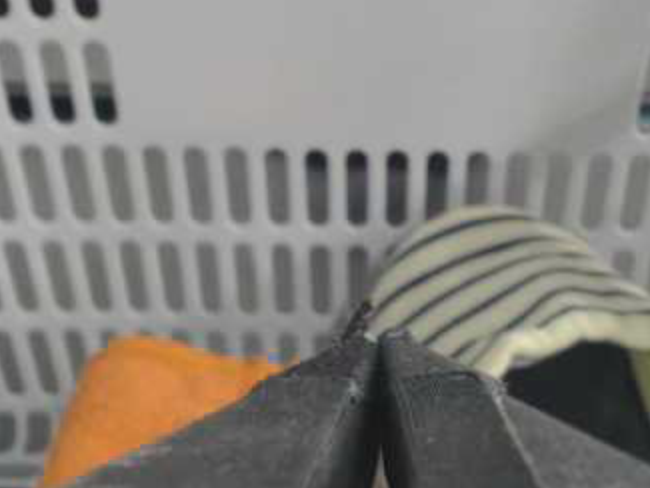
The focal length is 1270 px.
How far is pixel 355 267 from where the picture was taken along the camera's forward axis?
1.608ft

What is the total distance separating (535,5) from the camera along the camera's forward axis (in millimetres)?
420

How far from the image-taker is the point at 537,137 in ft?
1.486

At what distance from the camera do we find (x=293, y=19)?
1.394 feet

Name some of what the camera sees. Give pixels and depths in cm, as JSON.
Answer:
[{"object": "basket walls", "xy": [389, 77], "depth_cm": 43.8}]
